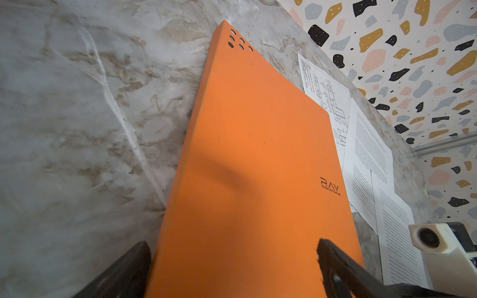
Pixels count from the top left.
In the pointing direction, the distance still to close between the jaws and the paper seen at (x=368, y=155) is 294 millimetres.
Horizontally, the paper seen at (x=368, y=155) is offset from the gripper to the right.
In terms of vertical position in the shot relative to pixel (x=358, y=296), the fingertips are further up.
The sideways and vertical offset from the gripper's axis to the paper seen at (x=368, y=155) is 327 millimetres to the right and 91 millimetres down.
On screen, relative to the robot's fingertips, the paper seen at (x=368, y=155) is higher.
